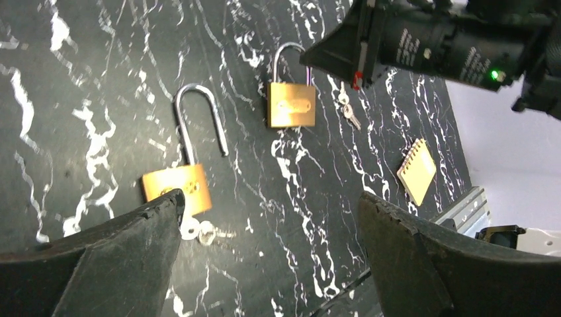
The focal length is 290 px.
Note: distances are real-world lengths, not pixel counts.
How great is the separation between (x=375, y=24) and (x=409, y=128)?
1.100 ft

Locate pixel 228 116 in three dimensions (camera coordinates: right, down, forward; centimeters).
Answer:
(-5.1, -4.9, 31.6)

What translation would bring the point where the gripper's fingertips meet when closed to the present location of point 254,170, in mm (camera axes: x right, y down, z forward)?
(-21, -7, 177)

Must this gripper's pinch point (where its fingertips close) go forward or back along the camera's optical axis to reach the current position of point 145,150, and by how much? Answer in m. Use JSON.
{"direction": "forward", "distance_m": 0.112}

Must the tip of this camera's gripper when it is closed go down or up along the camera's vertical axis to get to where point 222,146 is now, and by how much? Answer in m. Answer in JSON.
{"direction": "up", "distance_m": 0.034}

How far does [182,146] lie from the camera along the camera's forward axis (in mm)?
281

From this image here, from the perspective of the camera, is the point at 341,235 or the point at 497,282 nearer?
the point at 497,282

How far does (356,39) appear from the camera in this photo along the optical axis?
0.28 meters

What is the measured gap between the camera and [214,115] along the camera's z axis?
304 millimetres

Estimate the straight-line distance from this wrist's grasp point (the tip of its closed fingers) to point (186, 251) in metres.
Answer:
0.16

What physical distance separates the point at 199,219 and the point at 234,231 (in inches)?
1.62

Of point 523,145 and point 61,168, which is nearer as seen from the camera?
point 61,168

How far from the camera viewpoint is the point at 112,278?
81mm

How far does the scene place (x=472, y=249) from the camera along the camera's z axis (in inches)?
2.89

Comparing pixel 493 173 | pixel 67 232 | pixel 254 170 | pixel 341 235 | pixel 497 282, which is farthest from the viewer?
pixel 493 173

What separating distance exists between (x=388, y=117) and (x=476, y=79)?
26.4cm

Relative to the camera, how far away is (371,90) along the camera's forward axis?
48.3 centimetres

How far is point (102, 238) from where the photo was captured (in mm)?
82

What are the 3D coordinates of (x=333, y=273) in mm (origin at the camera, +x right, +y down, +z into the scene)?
(77, 148, 377)

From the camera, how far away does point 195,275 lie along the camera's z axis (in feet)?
0.89

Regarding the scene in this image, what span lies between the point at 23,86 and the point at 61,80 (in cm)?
2.5

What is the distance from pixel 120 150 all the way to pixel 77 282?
0.677ft

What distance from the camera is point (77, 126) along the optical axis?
23.2cm

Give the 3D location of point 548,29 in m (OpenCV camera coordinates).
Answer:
(0.195, -0.095, 0.203)

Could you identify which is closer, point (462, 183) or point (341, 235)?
point (341, 235)

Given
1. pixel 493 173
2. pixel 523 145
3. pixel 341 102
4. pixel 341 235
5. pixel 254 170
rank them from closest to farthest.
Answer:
pixel 254 170
pixel 341 235
pixel 341 102
pixel 523 145
pixel 493 173

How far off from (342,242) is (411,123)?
294 millimetres
